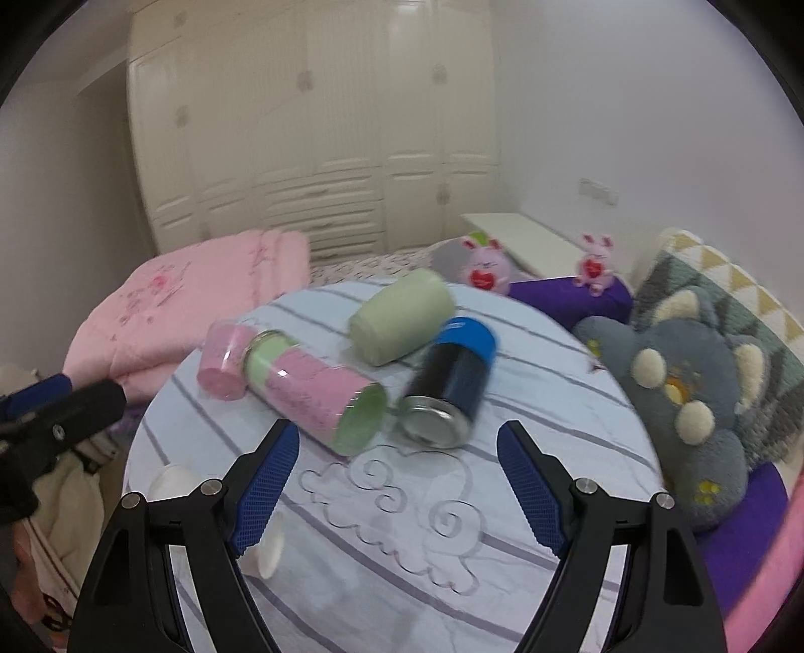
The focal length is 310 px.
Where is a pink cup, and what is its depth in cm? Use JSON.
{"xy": [227, 341], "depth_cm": 29.7}
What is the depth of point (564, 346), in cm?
34.2
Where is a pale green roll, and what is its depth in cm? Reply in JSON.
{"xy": [408, 311], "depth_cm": 31.7}
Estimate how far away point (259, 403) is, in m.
0.297
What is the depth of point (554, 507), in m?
0.067
